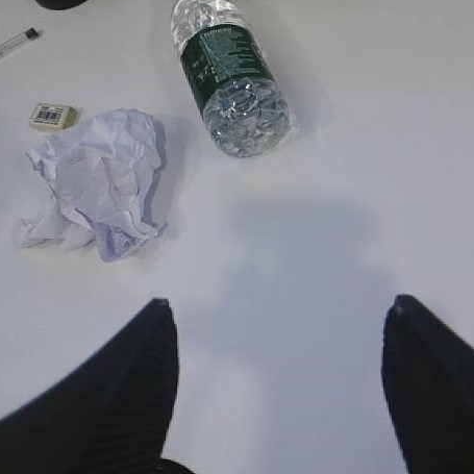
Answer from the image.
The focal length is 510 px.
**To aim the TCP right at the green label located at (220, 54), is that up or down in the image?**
up

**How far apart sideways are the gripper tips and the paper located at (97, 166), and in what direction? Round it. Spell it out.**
left: eleven centimetres

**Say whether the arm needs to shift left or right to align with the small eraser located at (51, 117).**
left

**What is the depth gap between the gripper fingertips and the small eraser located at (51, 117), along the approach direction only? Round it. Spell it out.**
thirty-two centimetres

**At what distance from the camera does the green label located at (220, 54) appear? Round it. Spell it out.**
thirty-six centimetres

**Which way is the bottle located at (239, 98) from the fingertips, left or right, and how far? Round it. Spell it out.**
left: two centimetres

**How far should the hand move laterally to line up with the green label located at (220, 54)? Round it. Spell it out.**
left: three centimetres

